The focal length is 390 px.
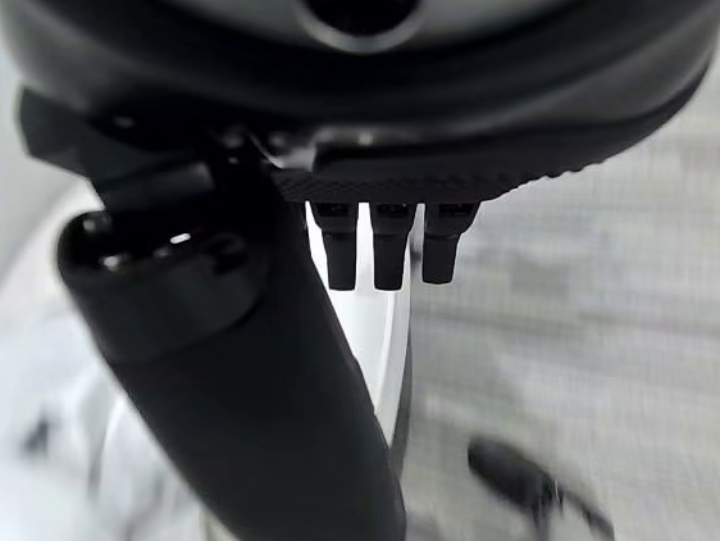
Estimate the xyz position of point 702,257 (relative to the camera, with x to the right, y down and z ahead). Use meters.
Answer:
(0.534, -0.020, 0.615)

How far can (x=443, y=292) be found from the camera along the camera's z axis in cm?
73.2

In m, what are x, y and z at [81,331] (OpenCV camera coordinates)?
(-0.224, 0.049, 0.303)

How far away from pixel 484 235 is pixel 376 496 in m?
0.710

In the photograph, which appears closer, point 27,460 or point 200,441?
point 200,441

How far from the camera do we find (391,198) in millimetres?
83

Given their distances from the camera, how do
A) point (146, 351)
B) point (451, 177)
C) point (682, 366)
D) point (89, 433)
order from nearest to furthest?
point (146, 351) < point (451, 177) < point (89, 433) < point (682, 366)

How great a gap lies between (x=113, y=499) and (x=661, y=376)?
704 millimetres

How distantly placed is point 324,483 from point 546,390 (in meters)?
0.658

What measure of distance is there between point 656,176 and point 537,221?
19.6 cm

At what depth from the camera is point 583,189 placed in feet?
2.293

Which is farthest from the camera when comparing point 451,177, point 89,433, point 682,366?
point 682,366

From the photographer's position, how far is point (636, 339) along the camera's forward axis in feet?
2.004

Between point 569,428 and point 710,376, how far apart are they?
0.690 feet

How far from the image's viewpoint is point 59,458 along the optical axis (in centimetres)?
25.5

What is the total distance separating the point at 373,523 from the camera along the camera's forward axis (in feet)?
0.244

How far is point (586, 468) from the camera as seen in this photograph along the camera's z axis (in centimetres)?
57.4

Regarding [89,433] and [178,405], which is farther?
[89,433]

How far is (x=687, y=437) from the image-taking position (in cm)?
55.5

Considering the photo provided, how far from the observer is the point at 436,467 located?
648 mm

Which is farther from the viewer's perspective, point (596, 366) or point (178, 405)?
point (596, 366)

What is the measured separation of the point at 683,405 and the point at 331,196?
71.5 centimetres

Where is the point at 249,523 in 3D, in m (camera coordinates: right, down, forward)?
(-0.019, 0.043, 0.064)
